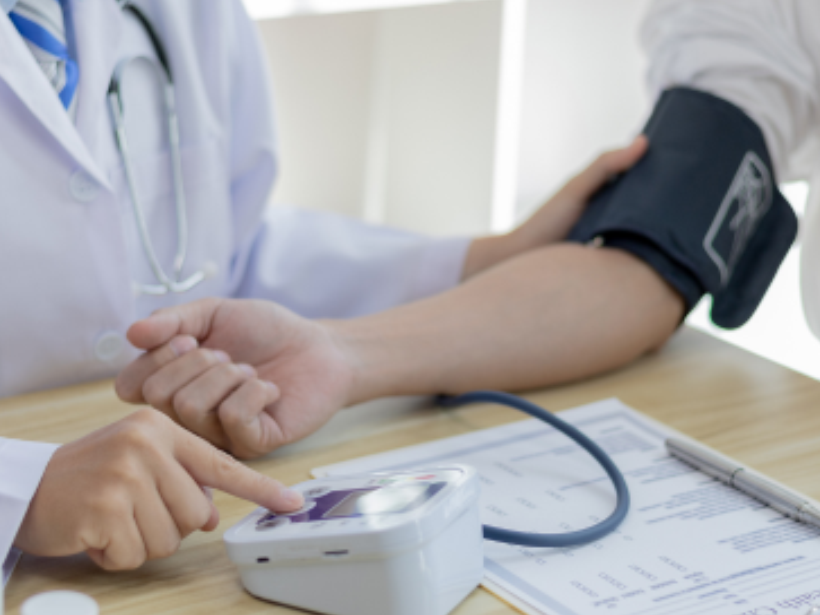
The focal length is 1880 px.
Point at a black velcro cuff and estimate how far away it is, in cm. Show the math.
Pixel: (699, 206)
Opposite edges: (660, 98), (744, 322)
Apparent size = √((744 - 660)² + (322 - 98)²) = 239 px
Physical size ≈ 15.8 cm
Distance = focal length × physical size / apparent size = 1880 × 15.8 / 239 = 124.3 cm
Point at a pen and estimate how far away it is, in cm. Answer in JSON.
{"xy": [755, 487], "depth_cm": 100.7}
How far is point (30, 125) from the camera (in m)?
1.105
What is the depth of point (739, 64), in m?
1.293
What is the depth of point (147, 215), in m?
1.234
